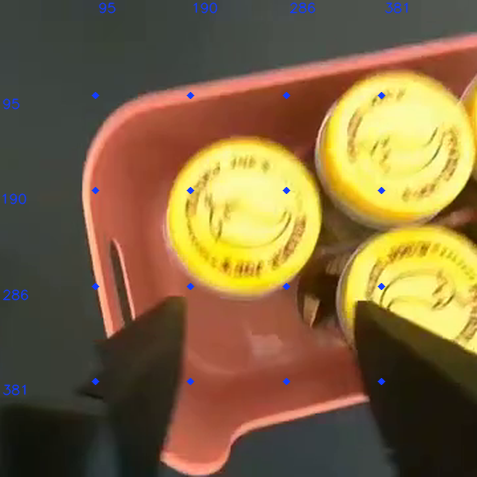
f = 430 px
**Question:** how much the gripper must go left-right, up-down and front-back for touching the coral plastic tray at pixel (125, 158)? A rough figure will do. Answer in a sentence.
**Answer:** Travel 55 millimeters to the left, 25 millimeters up and 84 millimeters forward.

